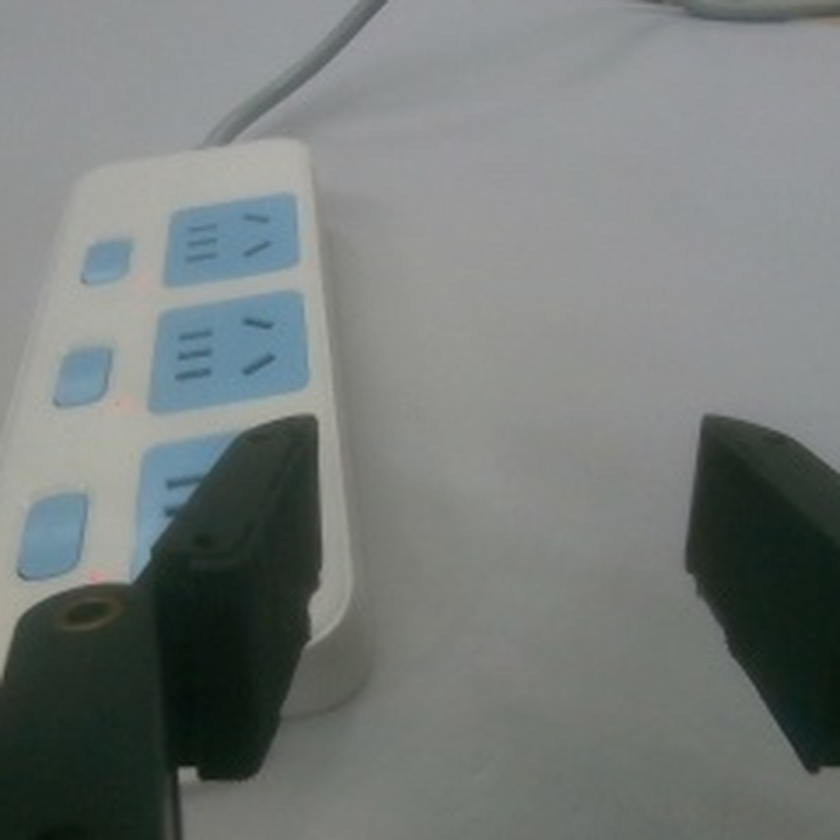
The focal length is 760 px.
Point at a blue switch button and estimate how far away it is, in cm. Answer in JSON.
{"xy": [50, 544], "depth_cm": 14.0}
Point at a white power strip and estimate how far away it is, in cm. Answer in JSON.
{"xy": [180, 341], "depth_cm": 17.3}
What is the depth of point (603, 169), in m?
0.260
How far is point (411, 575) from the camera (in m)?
0.164
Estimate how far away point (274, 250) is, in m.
0.192
